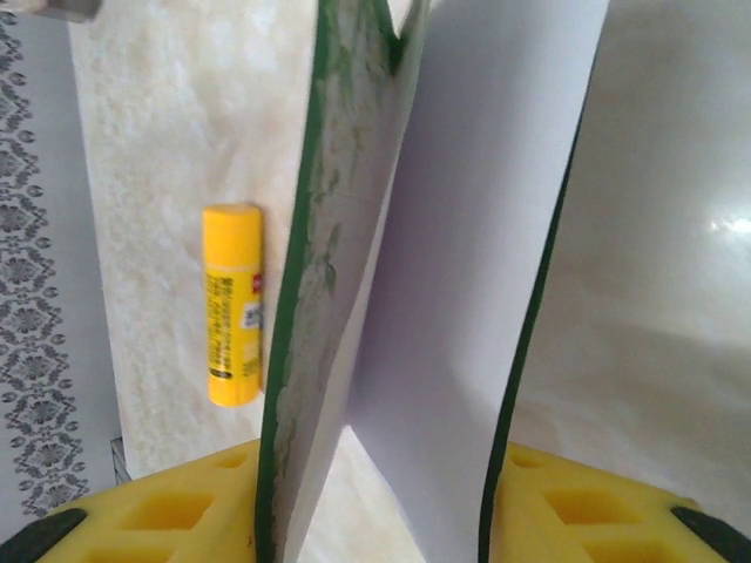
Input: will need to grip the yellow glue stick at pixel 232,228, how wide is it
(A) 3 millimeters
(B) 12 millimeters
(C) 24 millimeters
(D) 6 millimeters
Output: C
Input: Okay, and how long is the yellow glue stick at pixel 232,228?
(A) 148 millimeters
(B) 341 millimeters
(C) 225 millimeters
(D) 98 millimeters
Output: D
